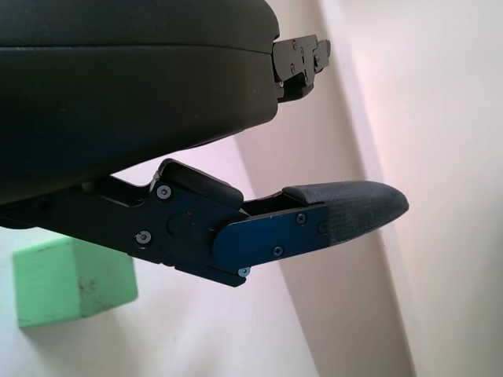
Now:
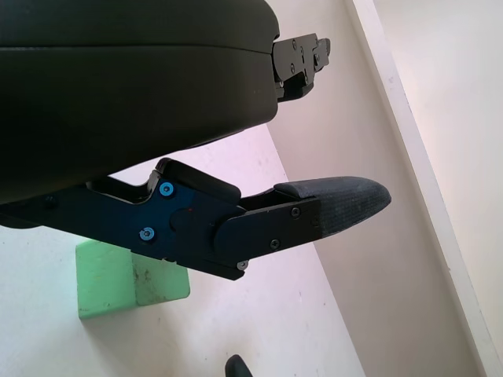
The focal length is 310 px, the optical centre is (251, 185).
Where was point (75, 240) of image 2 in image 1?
[15, 247]
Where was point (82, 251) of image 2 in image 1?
[21, 260]
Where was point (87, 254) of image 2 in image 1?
[27, 262]
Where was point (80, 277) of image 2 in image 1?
[19, 287]
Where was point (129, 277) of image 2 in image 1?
[73, 289]
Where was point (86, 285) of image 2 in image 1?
[26, 295]
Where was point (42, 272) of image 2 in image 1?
out of view
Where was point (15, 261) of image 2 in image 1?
out of view
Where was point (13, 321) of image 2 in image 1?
out of view
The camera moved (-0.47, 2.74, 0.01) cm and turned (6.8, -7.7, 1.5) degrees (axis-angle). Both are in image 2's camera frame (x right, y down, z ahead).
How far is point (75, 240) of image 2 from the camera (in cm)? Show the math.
Match in image 1: (15, 247)
Lens distortion: small
Without the rotation = (15, 247) rotated by (-6.8, 7.7, -1.5) degrees = (71, 285)
Disparity in y = 285 − 240 = 45 px
Pixels from centre = 285 − 185 = 100 px
Depth = (focal length × move down − pixels from centre × move ahead) / disparity = (310 × 2.74 − 100 × 0.01) / 45 = (849.4 − 1) / 45 = 848.4 / 45 = 18.9 cm
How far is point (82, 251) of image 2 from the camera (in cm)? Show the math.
Match in image 1: (21, 260)
Lens distortion: small
Without the rotation = (21, 260) rotated by (-6.8, 7.7, -1.5) degrees = (76, 297)
Disparity in y = 297 − 251 = 46 px
Pixels from centre = 297 − 185 = 112 px
Depth = (focal length × move down − pixels from centre × move ahead) / disparity = (310 × 2.74 − 112 × 0.01) / 46 = (849.4 − 1.12) / 46 = 848.28 / 46 = 18.4 cm
